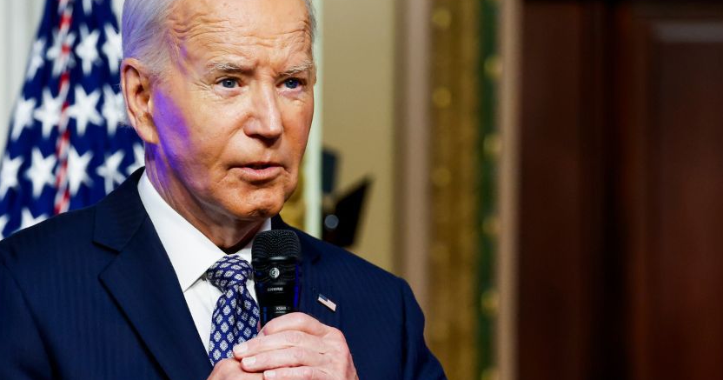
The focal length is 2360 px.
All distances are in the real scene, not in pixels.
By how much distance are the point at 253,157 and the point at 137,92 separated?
306 millimetres

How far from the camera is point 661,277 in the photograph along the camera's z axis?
327 inches

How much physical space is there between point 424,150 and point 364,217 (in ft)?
1.24

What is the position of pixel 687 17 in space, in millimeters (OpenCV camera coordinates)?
(1147, -605, 8323)

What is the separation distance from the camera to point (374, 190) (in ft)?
28.0

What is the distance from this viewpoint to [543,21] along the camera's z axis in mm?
8423

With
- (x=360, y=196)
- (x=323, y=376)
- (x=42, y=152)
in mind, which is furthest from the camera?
(x=360, y=196)

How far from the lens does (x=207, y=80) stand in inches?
116

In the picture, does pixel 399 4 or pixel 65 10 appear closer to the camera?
pixel 65 10

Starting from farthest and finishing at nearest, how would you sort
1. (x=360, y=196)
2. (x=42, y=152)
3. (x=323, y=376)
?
(x=360, y=196) → (x=42, y=152) → (x=323, y=376)

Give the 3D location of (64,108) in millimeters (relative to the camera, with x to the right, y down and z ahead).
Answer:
(-678, -187, 5381)

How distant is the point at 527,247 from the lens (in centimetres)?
842

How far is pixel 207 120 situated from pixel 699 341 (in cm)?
558

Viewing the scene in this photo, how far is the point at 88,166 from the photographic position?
5.31 metres

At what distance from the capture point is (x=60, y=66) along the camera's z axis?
5369 millimetres

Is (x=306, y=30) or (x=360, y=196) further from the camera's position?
(x=360, y=196)

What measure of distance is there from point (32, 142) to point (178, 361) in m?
2.51

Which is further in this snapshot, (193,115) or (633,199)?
(633,199)

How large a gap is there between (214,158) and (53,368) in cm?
33

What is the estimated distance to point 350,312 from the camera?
10.7ft

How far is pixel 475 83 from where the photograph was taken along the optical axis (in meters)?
8.26

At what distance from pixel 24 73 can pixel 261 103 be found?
2.78 m

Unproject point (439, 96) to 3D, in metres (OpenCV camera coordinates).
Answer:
(0.27, -0.33, 8.31)
